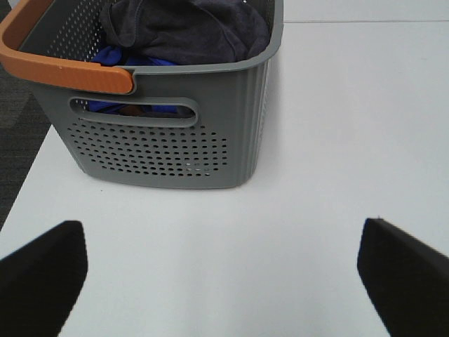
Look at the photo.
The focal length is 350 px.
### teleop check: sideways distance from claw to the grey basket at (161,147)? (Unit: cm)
left by 6.2cm

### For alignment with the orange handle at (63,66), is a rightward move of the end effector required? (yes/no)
no

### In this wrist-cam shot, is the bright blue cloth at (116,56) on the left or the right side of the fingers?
left

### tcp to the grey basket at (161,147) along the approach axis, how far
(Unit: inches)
9.4in

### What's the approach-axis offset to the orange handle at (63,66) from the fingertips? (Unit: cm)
18.8cm

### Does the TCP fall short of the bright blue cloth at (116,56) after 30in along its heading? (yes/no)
no

